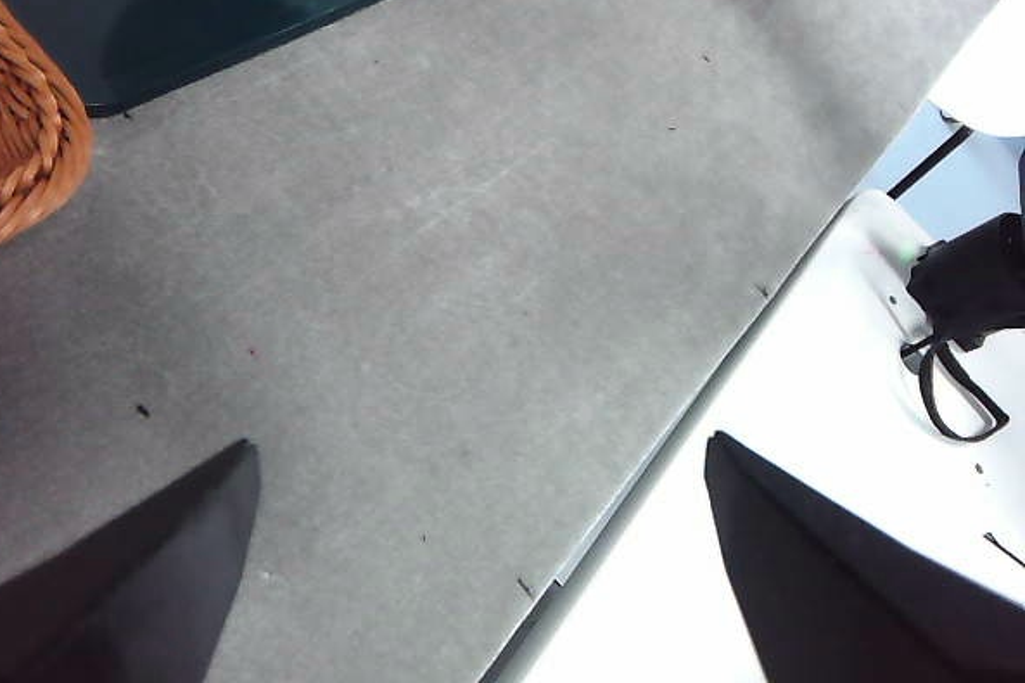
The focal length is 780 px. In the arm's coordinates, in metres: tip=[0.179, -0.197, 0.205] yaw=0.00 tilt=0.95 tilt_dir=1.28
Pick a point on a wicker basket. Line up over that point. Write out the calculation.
Wicker basket: at (6, 130)
Where the gripper would land: (288, 610)
Offset right in the picture ≈ -0.115 m
Offset up in the picture ≈ 0.128 m
Picture right, in the arm's axes = (cos(yaw), sin(yaw)) = (cos(0.00), sin(0.00)) = (1.000, 0.000)
Picture up, in the arm's axes = (-sin(yaw), cos(yaw)) = (0.000, 1.000)
Move = offset right * picture right + offset up * picture up = -0.115 * (1.000, 0.000) + 0.128 * (0.000, 1.000) = (-0.115, 0.128) m
New position = tip + move = (0.179, -0.197) + (-0.115, 0.128) = (0.064, -0.069) m
Length of the move = sqrt((-0.115)^2 + 0.128^2) = 0.172 m
Already lined up (within 0.02 m)? 0.172 >= 0.02, so no
